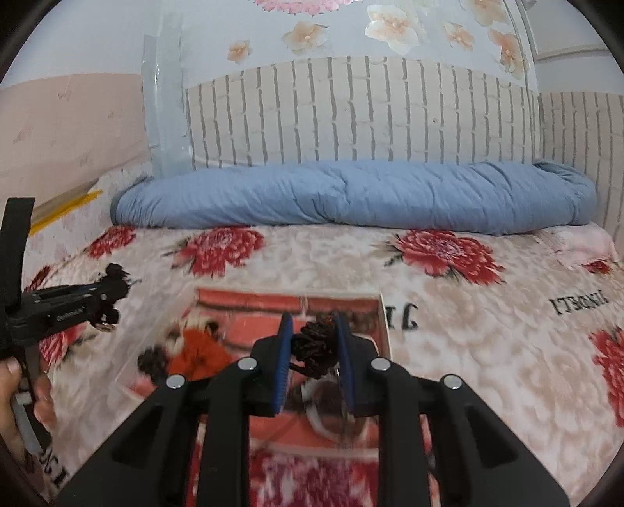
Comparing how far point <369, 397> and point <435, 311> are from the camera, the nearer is point <369, 397>.
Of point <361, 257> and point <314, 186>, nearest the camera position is point <361, 257>.
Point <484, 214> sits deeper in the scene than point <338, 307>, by 179 mm.
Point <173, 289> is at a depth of 437 mm.
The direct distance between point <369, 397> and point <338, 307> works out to 312 mm.
